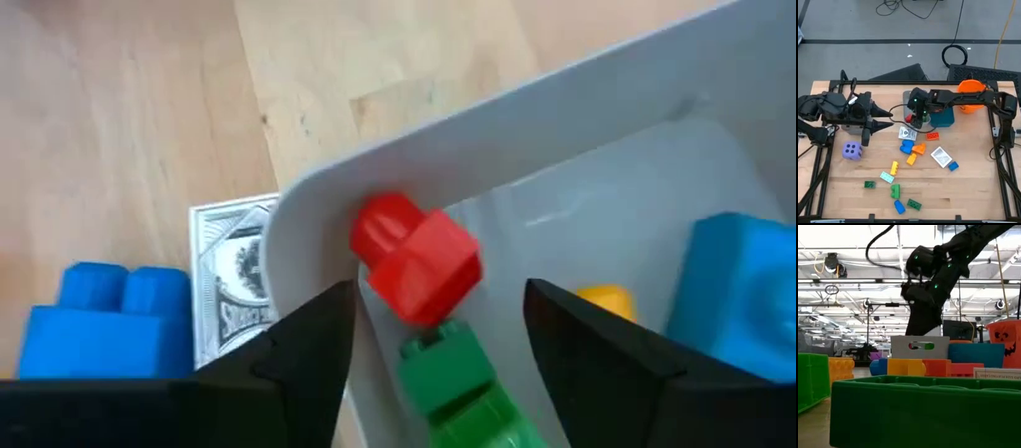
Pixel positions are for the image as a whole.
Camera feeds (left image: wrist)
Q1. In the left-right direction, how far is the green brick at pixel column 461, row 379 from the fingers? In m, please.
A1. right: 0.010

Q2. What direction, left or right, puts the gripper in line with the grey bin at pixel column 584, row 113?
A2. right

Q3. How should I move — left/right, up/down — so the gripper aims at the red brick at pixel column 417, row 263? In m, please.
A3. left: 0.005 and up: 0.004

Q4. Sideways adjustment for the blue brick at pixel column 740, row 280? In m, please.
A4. right: 0.101

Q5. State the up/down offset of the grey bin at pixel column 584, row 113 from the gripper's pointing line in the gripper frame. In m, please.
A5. up: 0.043

